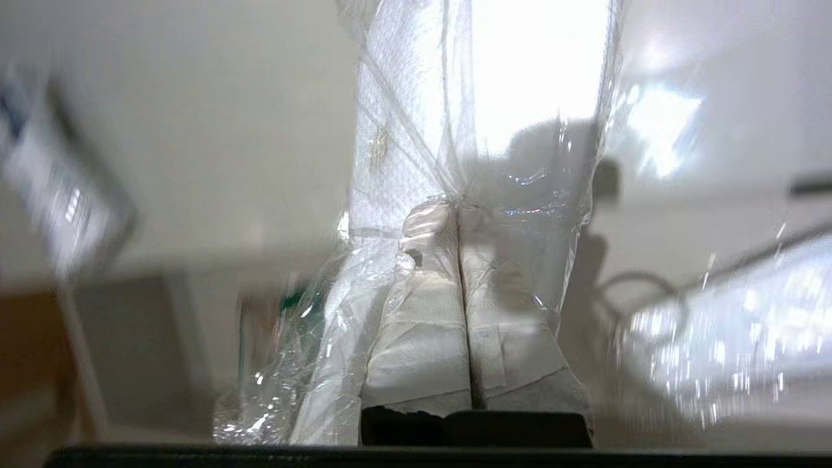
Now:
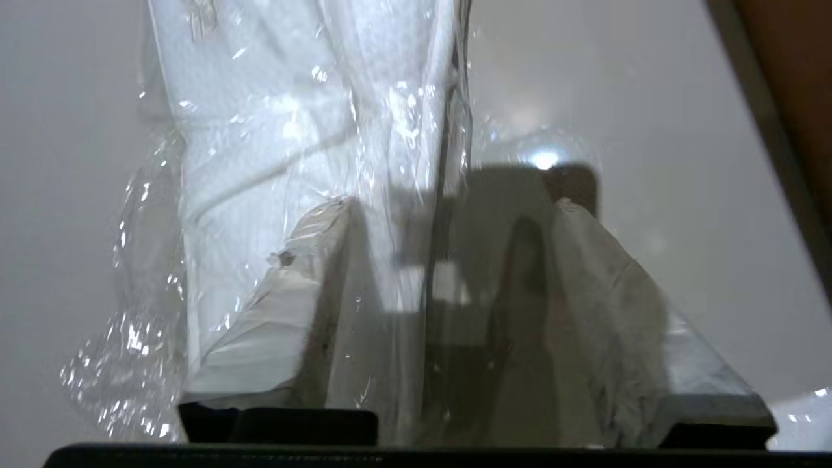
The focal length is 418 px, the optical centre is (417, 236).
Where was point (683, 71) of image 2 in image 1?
out of view
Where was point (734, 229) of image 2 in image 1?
out of view
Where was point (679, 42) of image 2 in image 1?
out of view
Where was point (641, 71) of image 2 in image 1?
out of view
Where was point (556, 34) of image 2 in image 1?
out of view
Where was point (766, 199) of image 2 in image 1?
out of view
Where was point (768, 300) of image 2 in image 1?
out of view
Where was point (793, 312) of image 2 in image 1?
out of view
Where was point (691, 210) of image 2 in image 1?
out of view
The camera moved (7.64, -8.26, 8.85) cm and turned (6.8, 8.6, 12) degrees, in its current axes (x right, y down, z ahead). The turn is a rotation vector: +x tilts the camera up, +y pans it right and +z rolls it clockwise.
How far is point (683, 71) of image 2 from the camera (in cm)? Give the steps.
Match in image 1: out of view, so can't triangulate
Depth by eye ≈ 14.4 cm
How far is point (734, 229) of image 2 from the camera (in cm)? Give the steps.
Match in image 1: out of view, so can't triangulate
Depth by eye ≈ 14.3 cm
